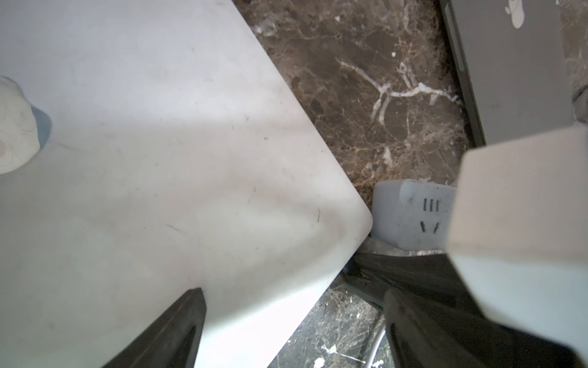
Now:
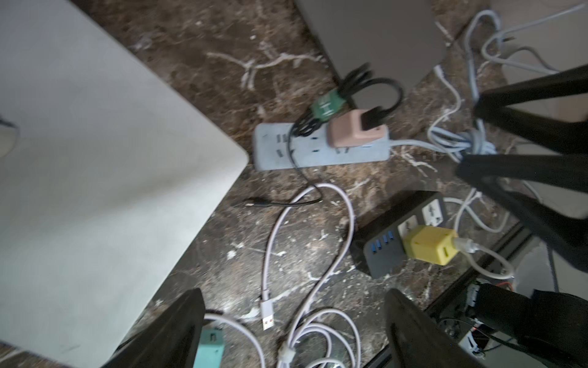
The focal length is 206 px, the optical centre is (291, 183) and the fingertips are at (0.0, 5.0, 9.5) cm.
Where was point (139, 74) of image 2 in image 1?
[260, 68]
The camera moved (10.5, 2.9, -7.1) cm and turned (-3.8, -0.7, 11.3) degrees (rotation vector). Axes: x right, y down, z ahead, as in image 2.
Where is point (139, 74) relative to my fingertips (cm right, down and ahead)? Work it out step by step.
Match in image 1: (260, 68)
Lens distortion: small
With the camera's turn undone = (260, 68) rotated by (3.8, 0.7, -11.3) degrees = (237, 58)
Disparity in x = 237 − 139 = 98 px
Pixels from centre = 237 − 291 = -54 px
Depth = (focal length × move right − pixels from centre × move ahead) / disparity = (206 × 10.5 − (-54) × (-7.1)) / 98 = (2163 − 383.4) / 98 = 1779.6 / 98 = 18.2 cm
Right of the camera ≈ -13.4 cm
Down from the camera ≈ -9.1 cm
Offset = (right, down, depth) − fingertips = (-13.4, -9.1, 18.2) − (0.0, 5.0, 9.5) = (-13.4, -14.1, 8.7) cm
Between the fingers? no
